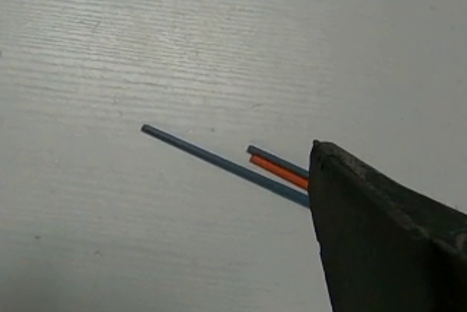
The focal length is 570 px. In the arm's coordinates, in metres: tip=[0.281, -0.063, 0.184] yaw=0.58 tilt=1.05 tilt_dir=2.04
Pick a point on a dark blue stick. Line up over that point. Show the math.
Dark blue stick: pixel (242, 171)
Where the gripper would land: (102, 166)
Gap right in the image ~ 0.080 m
Gap up in the image ~ -0.002 m
Image right, in the arm's axes = (cos(yaw), sin(yaw)) = (cos(0.58), sin(0.58)) = (0.836, 0.548)
Image up, in the arm's axes = (-sin(yaw), cos(yaw)) = (-0.548, 0.836)
Move = gap right * image right + gap up * image up = 0.080 * (0.836, 0.548) + (-0.002) * (-0.548, 0.836) = (0.068, 0.042) m
New position = tip + move = (0.281, -0.063) + (0.068, 0.042) = (0.349, -0.021) m
Distance to move = sqrt(0.068**2 + 0.042**2) = 0.080 m
Lined up before moving (within 0.02 m)? 0.080 >= 0.02, so no
